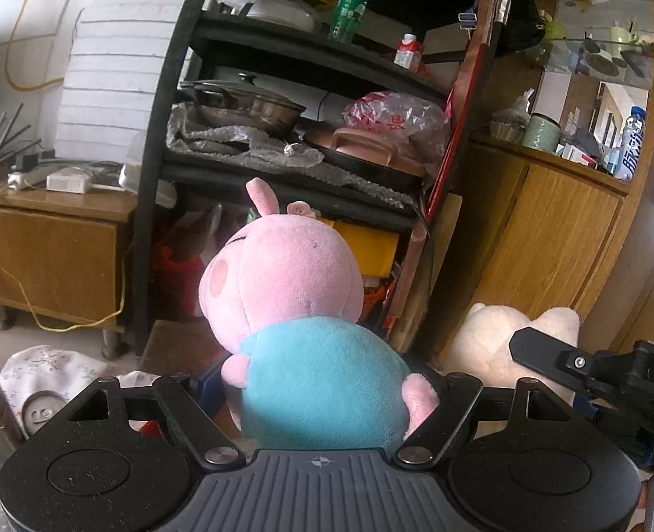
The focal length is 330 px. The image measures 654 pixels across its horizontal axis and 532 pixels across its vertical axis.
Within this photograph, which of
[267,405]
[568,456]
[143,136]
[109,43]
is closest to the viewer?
[568,456]

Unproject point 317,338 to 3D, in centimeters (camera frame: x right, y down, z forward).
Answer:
(-0.3, 2.2, 9.9)

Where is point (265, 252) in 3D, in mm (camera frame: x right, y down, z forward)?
(-22, -5, 119)

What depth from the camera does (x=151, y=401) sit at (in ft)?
0.26

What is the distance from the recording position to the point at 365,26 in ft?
2.51

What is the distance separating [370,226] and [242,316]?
65.3 centimetres

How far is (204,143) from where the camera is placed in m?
0.50

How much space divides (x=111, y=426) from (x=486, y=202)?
0.92 meters

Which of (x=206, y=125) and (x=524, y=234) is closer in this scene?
(x=206, y=125)

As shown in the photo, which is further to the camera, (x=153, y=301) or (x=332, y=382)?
(x=153, y=301)

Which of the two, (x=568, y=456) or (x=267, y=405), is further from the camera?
(x=267, y=405)

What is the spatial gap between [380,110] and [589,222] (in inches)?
18.46

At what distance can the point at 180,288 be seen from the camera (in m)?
0.69

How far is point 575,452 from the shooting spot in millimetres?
49

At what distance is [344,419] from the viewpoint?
8.2 cm

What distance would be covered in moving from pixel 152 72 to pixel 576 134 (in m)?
1.09

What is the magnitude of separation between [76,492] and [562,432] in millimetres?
106

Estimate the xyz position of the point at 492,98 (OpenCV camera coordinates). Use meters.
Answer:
(0.529, -0.542, 0.859)

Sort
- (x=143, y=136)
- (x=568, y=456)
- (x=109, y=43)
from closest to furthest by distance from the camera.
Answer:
(x=568, y=456)
(x=143, y=136)
(x=109, y=43)

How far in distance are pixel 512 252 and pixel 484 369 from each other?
68.2cm

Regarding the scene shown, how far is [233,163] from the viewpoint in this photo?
521 millimetres

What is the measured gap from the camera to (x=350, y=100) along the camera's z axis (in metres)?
0.87

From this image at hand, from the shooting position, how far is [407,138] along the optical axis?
598 mm
